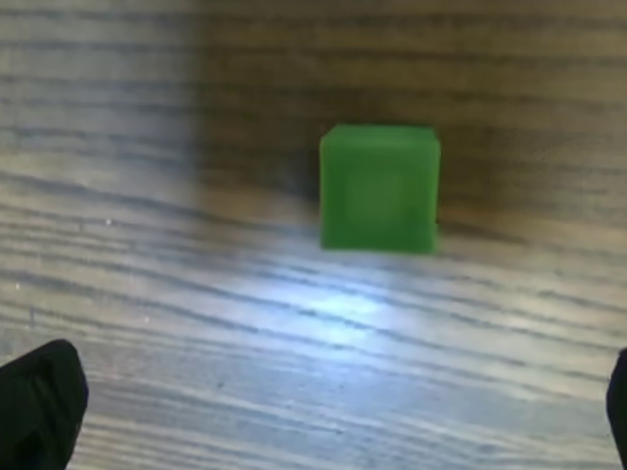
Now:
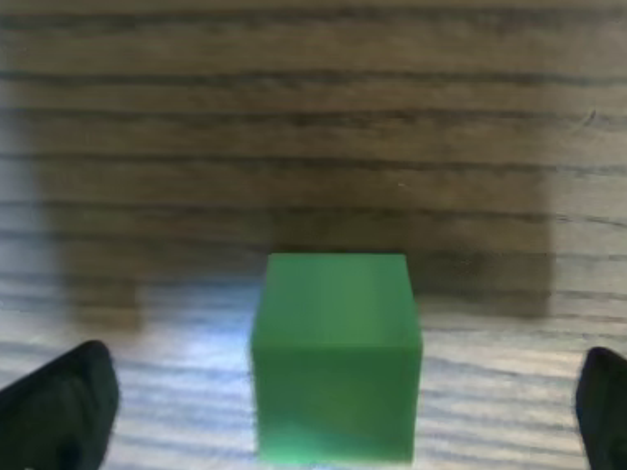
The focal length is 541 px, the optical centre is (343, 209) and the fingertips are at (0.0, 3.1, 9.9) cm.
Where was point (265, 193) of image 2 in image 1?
[334, 78]
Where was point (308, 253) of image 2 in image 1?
[361, 123]
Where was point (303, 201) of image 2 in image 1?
[361, 83]
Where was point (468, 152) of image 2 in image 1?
[476, 45]
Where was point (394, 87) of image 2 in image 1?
out of view
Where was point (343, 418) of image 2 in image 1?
[383, 212]
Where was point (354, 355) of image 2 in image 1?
[392, 154]
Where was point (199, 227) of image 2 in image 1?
[287, 105]
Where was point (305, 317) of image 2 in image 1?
[359, 138]
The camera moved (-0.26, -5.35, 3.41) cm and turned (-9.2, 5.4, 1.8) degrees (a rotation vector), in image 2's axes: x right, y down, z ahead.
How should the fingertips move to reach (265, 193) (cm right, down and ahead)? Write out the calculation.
Match in image 1: (334, 78)
Lens distortion: small
With the camera's turn undone = (334, 78) rotated by (9.2, -5.4, -1.8) degrees = (275, -19)
Shift in y = -19 − 193 = -212 px
Pixels from centre = -19 − 209 = -228 px
Depth = (focal length × move down − pixels from centre × move ahead) ÷ shift = (541 × (-5.35) − (-228) × 3.41) ÷ (-212) = (-2894.35 − (-777.48)) ÷ (-212) = -2116.87 ÷ (-212) = 10.0 cm
Right of the camera = (x − centre x) × depth ÷ focal length = (265 − 343) × 10.0 ÷ 541 = -1.4 cm
Down from the camera = (y − centre y) × depth ÷ focal length = (193 − 209) × 10.0 ÷ 541 = -0.3 cm
From the fingertips = (right, down, depth) − fingertips = (-1.4, -0.3, 10.0) − (0.0, 3.1, 9.9) = (-1.4, -3.4, 0.1) cm
Between the fingers? no
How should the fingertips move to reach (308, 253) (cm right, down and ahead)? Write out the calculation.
Match in image 1: (361, 123)
Lens distortion: small
With the camera's turn undone = (361, 123) rotated by (9.2, -5.4, -1.8) degrees = (305, 31)
Shift in y = 31 − 253 = -222 px
Pixels from centre = 31 − 209 = -178 px
Depth = (focal length × move down − pixels from centre × move ahead) ÷ shift = (541 × (-5.35) − (-178) × 3.41) ÷ (-222) = (-2894.35 − (-606.98)) ÷ (-222) = -2287.37 ÷ (-222) = 10.3 cm
Right of the camera = (x − centre x) × depth ÷ focal length = (308 − 343) × 10.3 ÷ 541 = -0.7 cm
Down from the camera = (y − centre y) × depth ÷ focal length = (253 − 209) × 10.3 ÷ 541 = 0.8 cm
From the fingertips = (right, down, depth) − fingertips = (-0.7, 0.8, 10.3) − (0.0, 3.1, 9.9) = (-0.7, -2.3, 0.4) cm
Between the fingers? maybe
